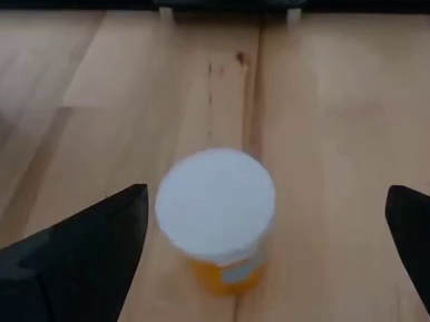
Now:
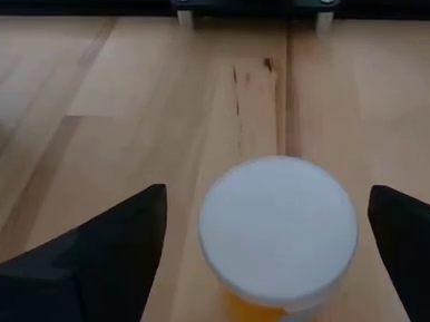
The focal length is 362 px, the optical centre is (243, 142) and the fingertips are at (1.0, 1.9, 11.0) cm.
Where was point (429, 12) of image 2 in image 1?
[391, 6]
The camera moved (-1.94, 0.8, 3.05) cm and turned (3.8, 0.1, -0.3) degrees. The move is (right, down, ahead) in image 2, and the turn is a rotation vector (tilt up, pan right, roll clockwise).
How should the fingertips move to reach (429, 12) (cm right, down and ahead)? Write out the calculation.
In image 1: (391, 6)
Lens distortion: small
Corrected for the turn = (391, 6) rotated by (-3.8, -0.1, 0.3) degrees = (388, 34)
Parallax in x = 388 - 429 = -41 px
Pixels from centre = 388 - 243 = 145 px
Depth = (focal length × move right - pixels from centre × move ahead) / parallax = (362 × (-1.94) - 145 × 3.05) / (-41) = (-702.28 - 442.25) / (-41) = -1144.53 / (-41) = 27.9 cm
Right of the camera ≈ 14.6 cm
Down from the camera ≈ -10.1 cm
From the fingertips = (right, down, depth) - fingertips = (14.6, -10.1, 27.9) - (1.0, 1.9, 11.0) = (13.6, -12.0, 16.9) cm
Between the fingers? no
